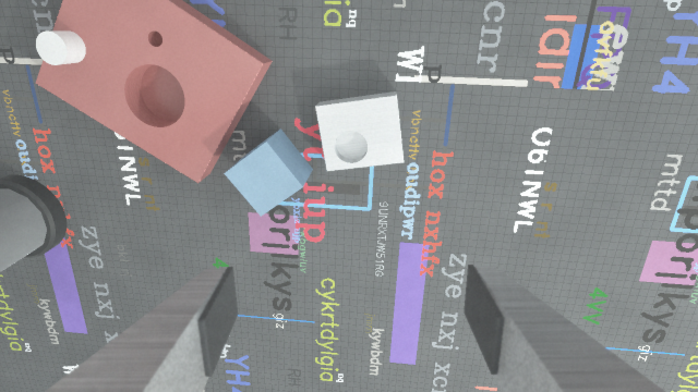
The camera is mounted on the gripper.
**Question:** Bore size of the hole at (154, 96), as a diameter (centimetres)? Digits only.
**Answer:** 5.4

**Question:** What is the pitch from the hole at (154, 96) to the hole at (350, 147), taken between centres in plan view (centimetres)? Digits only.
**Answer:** 17.6

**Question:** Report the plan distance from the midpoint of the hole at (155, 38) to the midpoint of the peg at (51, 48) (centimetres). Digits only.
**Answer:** 7.6

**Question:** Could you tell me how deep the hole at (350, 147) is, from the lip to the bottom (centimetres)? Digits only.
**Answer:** 1.2

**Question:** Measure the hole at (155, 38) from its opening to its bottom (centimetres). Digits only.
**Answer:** 1.2

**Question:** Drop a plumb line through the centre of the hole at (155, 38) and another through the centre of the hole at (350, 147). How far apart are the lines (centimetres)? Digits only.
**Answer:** 18.5

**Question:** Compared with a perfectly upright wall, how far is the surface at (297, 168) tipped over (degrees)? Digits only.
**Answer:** 0

